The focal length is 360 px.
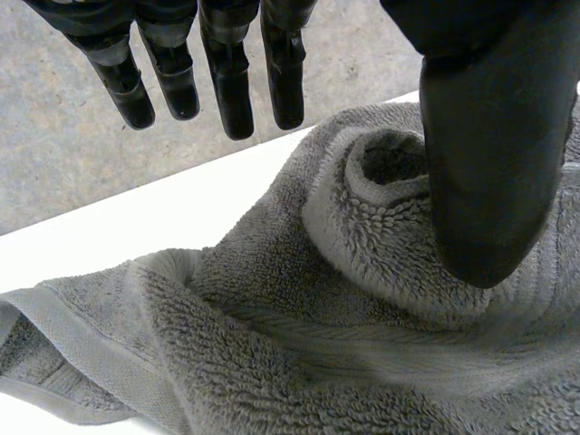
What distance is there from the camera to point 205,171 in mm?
596

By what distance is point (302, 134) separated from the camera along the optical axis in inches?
25.40

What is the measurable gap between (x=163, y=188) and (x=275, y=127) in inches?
9.09

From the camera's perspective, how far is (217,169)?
59.0cm

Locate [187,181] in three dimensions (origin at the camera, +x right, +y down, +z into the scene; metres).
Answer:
(-0.169, -0.063, 0.579)

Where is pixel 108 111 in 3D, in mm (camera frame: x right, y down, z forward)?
(-292, -175, 565)

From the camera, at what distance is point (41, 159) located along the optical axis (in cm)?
55.8

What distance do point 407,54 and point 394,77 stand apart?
0.159 feet

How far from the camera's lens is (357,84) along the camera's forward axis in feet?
2.24

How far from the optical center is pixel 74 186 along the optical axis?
23.05 inches

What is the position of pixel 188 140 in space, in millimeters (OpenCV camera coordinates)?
(-179, -140, 618)

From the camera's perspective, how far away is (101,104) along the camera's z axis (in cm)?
55.9

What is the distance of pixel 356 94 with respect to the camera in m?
0.69

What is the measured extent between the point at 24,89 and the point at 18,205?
182 millimetres

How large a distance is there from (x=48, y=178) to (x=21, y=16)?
0.753 feet

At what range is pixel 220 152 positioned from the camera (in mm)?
643

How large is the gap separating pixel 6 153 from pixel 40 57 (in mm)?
155

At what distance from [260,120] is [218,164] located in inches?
4.56
